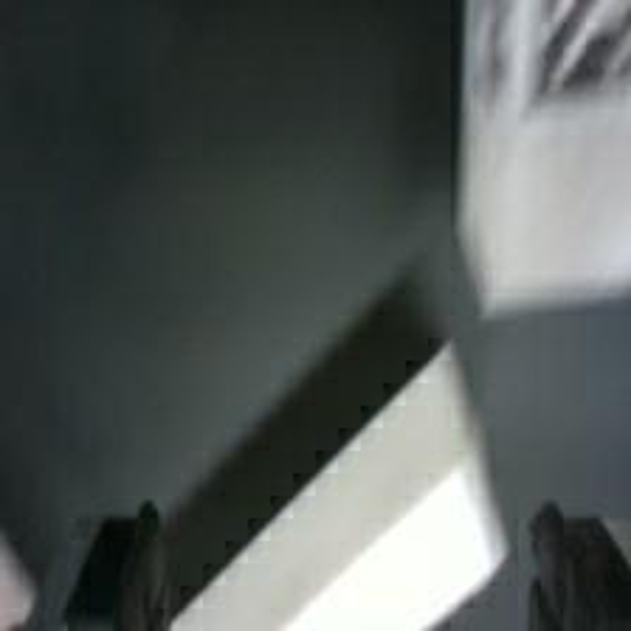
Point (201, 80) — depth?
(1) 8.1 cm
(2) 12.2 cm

2

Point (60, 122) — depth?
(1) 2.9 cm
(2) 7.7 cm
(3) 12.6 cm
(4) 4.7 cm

3

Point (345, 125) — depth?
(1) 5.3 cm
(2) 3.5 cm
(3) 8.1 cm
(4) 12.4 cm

4

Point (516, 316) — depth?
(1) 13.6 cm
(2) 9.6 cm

1

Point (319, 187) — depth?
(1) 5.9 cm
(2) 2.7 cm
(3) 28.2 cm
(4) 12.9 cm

4

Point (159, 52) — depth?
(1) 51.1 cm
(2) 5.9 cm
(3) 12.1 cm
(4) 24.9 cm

3

